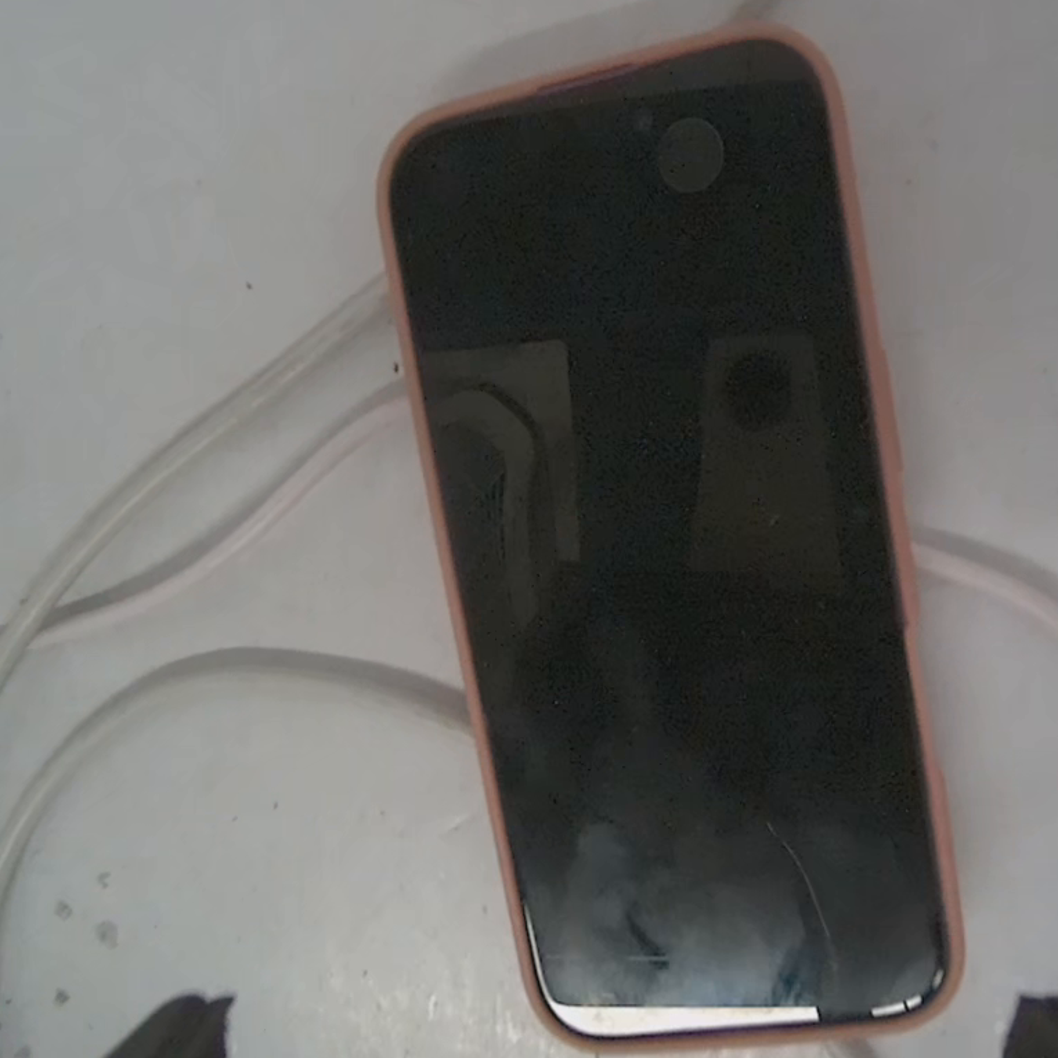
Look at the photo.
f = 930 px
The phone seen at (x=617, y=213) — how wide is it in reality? About 0.073 meters
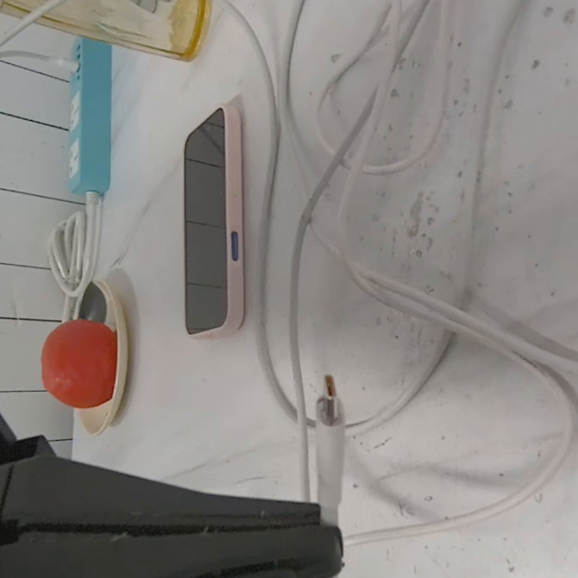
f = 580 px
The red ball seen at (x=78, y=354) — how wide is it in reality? About 0.067 meters
